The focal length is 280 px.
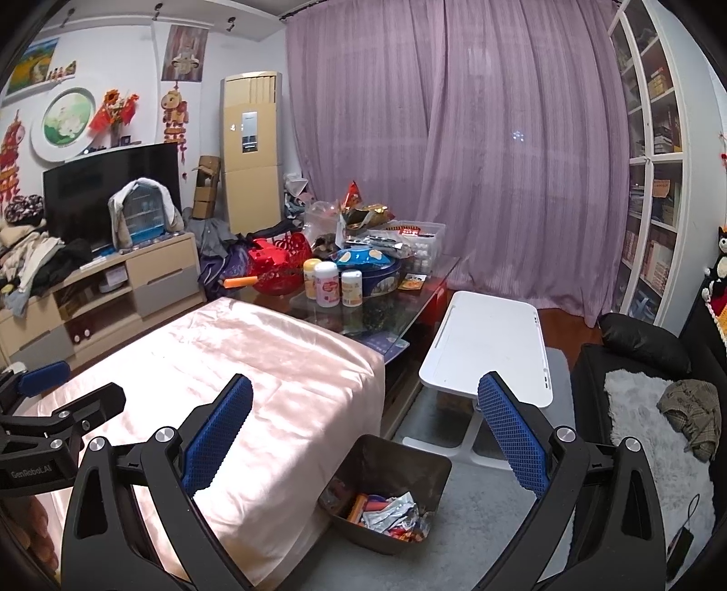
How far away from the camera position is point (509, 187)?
142.3cm

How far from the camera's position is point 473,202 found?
1.58 metres

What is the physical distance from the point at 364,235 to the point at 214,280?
1.24m

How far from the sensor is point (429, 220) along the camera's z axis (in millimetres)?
1733

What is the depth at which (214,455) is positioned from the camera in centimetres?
7.3

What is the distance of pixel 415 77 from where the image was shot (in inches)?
55.94

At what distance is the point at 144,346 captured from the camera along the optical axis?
51.0 cm

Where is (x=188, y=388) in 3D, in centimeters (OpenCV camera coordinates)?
(-30.7, 15.8, 40.5)

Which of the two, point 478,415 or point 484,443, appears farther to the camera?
point 484,443

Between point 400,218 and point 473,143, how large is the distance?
0.73m

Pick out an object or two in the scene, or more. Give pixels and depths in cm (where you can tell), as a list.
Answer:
- dark trash bin [422, 464]: 47.6 cm
- TV cabinet [113, 291]
- white lap desk [490, 346]: 73.7 cm
- glass coffee table [408, 296]
- black sofa [644, 346]
- pink-covered table [254, 364]: 48.2 cm

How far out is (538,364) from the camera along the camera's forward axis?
0.64 meters

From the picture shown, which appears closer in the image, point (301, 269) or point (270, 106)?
point (301, 269)

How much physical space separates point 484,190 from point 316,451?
166.7cm

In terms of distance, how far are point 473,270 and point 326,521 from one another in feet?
5.37

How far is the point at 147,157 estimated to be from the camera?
1315 mm

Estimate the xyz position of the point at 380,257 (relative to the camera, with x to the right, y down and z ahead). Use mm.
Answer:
(47, -106, 707)

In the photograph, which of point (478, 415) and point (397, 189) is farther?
point (397, 189)
